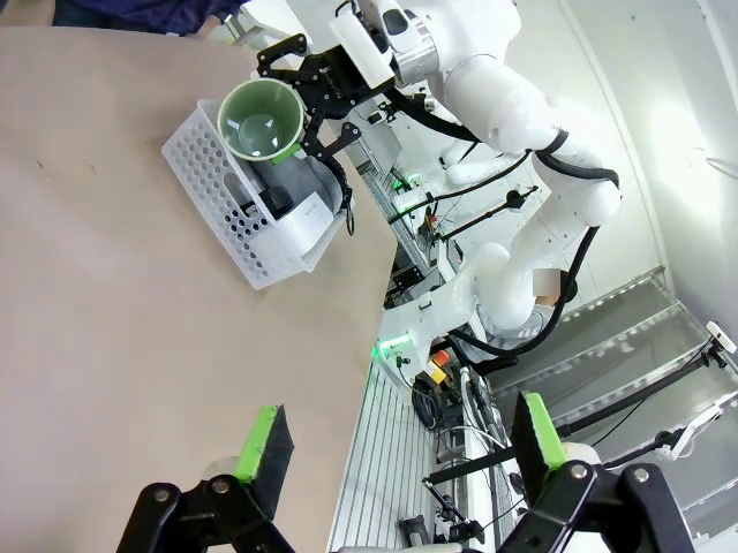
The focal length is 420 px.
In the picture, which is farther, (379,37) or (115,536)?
(379,37)

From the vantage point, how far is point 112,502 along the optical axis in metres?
0.205

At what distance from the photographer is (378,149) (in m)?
2.021

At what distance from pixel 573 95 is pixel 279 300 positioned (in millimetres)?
3435

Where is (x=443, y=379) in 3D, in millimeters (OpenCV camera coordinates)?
(222, 289, 1211)

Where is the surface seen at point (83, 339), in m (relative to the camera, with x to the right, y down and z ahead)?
(-0.199, 0.039, 0.243)

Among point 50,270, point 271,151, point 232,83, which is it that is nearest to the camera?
point 50,270

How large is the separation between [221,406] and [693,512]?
8.997 ft

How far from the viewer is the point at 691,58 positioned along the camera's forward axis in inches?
67.78

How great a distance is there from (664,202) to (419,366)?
316.6 centimetres

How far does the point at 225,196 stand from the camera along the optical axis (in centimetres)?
40.7

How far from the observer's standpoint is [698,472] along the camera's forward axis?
180.1cm

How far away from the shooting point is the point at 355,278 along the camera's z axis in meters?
0.746

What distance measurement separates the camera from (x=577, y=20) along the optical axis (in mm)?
2658

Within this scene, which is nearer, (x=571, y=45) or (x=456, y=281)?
(x=456, y=281)

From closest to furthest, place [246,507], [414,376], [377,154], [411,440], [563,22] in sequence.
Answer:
1. [246,507]
2. [411,440]
3. [414,376]
4. [377,154]
5. [563,22]

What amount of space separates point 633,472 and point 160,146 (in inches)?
18.83

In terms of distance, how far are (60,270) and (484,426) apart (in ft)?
4.057

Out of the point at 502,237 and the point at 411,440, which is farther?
the point at 502,237

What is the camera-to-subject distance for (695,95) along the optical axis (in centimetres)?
187.3

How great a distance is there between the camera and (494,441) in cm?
114.3

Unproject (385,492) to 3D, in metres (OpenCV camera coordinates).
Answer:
(0.034, 0.423, 0.770)

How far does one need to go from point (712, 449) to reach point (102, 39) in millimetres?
3198
